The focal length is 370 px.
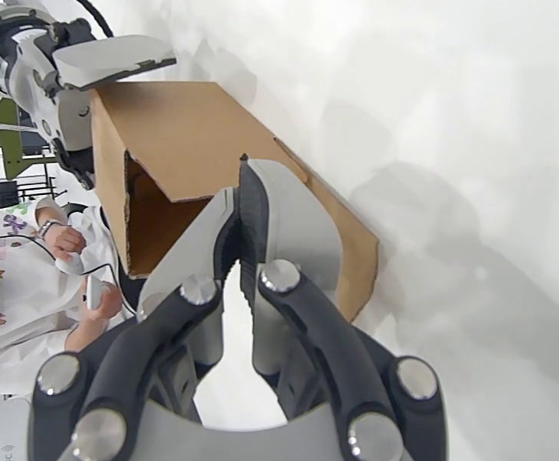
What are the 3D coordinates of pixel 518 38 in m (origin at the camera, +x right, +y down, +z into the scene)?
(0.062, -0.049, 0.089)

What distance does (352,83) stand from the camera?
13.9 centimetres

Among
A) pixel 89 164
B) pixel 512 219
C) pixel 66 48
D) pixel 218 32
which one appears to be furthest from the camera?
pixel 89 164

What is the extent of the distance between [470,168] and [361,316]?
0.272ft

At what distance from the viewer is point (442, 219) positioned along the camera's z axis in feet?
0.400

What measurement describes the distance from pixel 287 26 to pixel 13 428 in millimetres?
568

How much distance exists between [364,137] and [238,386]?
0.251 m

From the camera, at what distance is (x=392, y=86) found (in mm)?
124

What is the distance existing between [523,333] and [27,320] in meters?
1.028

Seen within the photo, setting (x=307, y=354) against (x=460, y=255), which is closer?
(x=307, y=354)

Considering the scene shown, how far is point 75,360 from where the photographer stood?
6.8 cm

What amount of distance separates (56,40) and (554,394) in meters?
0.287

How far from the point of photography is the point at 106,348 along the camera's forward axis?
0.246 feet

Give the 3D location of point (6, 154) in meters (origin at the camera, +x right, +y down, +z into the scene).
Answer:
(-0.778, -0.212, 0.954)

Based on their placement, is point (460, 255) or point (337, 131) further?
point (337, 131)

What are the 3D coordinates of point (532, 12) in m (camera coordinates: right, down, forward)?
(0.064, -0.054, 0.084)

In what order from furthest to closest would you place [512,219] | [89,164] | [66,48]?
[89,164] > [66,48] > [512,219]

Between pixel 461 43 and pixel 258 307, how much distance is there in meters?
0.094

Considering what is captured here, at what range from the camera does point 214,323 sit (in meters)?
0.084

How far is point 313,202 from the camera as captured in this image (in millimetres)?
106

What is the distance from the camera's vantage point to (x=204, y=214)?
11.1 cm

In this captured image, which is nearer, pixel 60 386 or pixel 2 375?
pixel 60 386

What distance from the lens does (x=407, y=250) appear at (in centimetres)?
13.7
